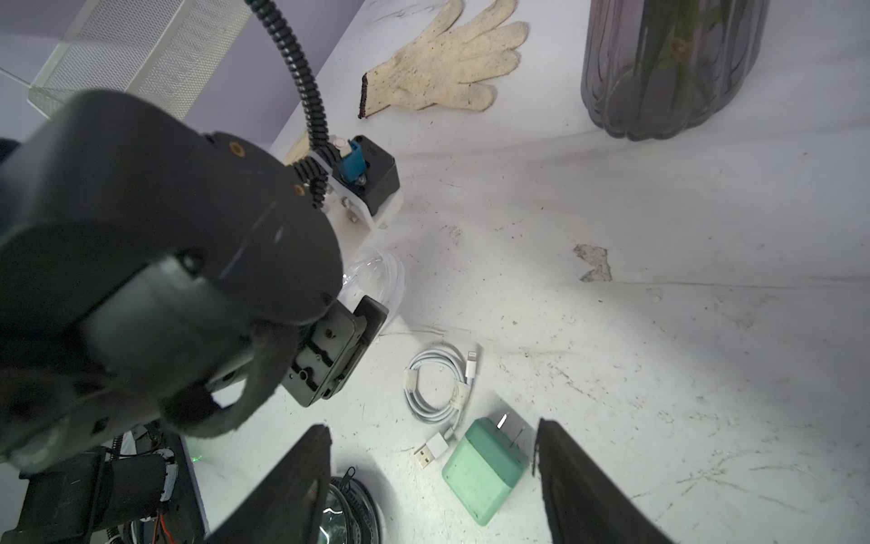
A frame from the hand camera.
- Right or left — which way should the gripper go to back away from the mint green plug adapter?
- left
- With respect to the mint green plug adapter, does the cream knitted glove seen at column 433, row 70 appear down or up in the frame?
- up
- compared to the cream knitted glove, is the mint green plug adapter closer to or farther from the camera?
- closer
